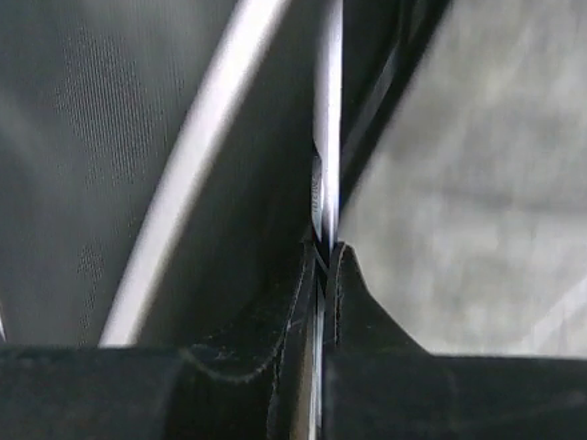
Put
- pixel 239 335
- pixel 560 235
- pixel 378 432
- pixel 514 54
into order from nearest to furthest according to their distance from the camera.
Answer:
1. pixel 378 432
2. pixel 239 335
3. pixel 514 54
4. pixel 560 235

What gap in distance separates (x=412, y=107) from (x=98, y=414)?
0.162 metres

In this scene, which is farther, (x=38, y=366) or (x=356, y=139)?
(x=356, y=139)

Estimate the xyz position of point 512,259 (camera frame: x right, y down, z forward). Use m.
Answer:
(0.083, 0.015, 0.193)

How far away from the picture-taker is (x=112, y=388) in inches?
1.34

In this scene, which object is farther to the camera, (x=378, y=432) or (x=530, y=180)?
(x=530, y=180)

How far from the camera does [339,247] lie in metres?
0.140

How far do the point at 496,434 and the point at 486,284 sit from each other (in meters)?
0.184

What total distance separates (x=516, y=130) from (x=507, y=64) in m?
0.023

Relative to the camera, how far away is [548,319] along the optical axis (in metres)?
0.201

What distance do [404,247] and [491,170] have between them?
1.81 inches

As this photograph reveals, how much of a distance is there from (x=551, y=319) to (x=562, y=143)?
0.074 m

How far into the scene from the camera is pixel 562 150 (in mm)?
169

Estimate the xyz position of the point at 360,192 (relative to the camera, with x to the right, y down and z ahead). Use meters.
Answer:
(0.026, -0.011, 0.199)

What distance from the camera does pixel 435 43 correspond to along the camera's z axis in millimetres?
166

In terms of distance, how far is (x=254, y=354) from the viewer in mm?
77

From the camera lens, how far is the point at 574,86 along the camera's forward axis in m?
0.159

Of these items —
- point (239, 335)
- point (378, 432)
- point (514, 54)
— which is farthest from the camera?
point (514, 54)

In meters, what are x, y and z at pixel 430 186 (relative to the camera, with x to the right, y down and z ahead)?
(0.051, -0.013, 0.190)

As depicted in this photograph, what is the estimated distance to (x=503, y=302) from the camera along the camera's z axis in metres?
0.203

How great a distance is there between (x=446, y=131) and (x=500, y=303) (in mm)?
75

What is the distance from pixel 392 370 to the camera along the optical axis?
0.033 meters

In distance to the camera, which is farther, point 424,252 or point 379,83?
point 424,252
